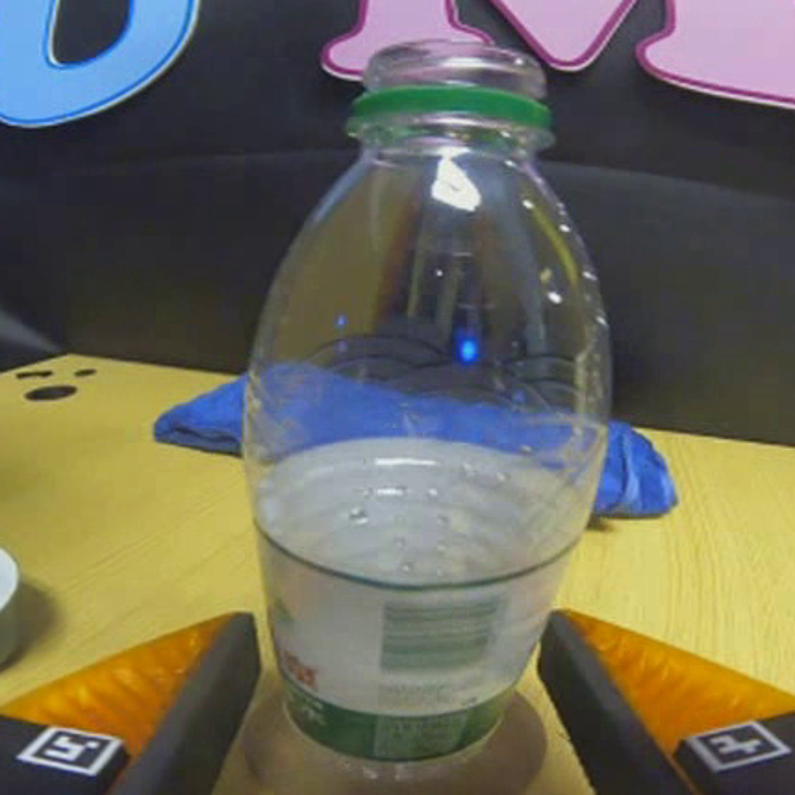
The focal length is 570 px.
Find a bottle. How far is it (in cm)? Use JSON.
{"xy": [430, 377], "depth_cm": 8.5}
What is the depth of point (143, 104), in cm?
36.3
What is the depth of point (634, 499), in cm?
30.6
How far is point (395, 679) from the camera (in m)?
0.104
